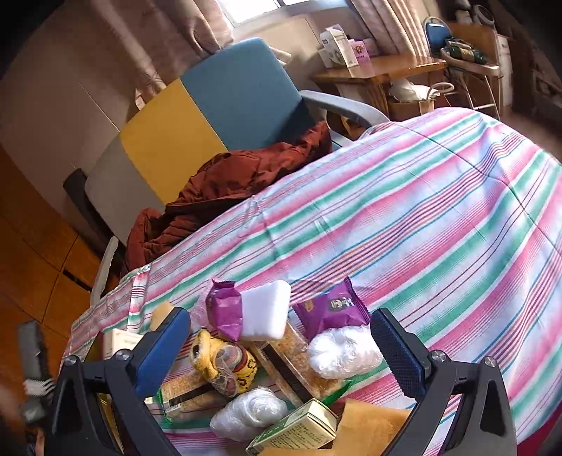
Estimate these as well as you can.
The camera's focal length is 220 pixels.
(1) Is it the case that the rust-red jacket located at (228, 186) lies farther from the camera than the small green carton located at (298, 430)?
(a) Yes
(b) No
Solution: a
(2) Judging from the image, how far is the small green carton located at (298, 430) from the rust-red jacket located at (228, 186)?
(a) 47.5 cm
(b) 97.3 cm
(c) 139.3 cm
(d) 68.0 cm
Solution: a
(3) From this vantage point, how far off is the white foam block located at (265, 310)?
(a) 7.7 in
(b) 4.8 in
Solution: a
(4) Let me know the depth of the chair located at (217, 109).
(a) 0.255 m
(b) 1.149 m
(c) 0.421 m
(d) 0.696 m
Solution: d
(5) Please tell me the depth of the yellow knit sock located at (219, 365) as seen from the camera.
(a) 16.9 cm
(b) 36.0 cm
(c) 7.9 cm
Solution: a
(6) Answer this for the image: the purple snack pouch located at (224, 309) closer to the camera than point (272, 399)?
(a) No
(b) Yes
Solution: a
